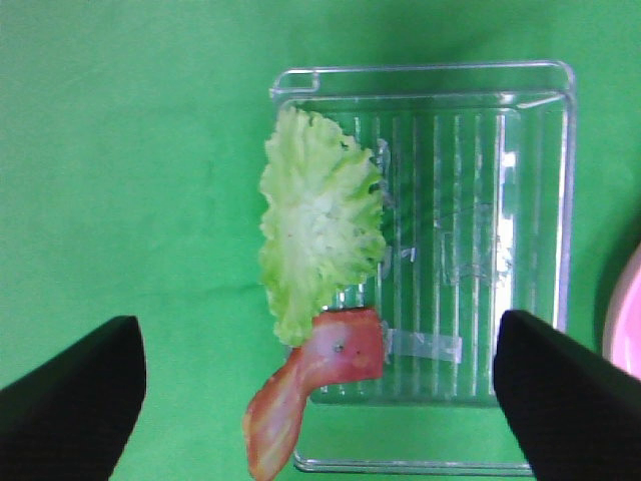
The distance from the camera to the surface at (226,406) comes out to 12.0 inches.
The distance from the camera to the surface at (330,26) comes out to 10.2 inches.
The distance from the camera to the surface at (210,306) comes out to 11.5 inches.
